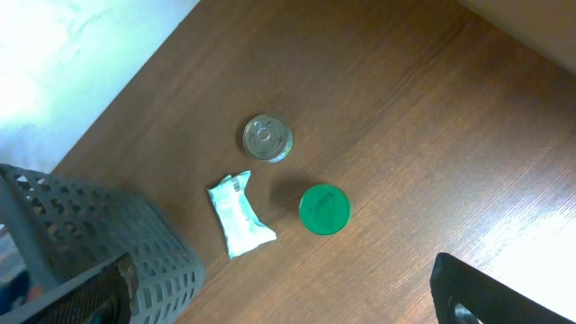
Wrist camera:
* **the green-lidded jar seen at 325,210 fingertip range:** 29 centimetres
* **L/R offset to the pale mint packet:** left: 6 centimetres
* **the pale mint packet distance along gripper axis:** 29 centimetres
